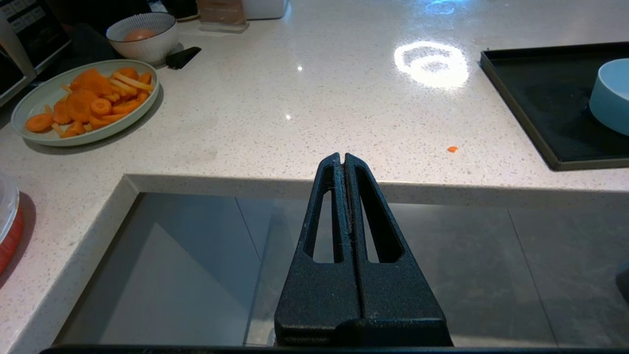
Taking depth into account, the spot at (43, 329) and the spot at (202, 158) are 221 millimeters apart.
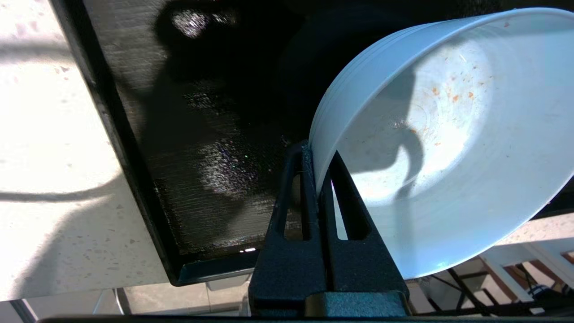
Taking depth into account, the spot at (188, 23) and the spot at (177, 268) are 141 millimeters apart.
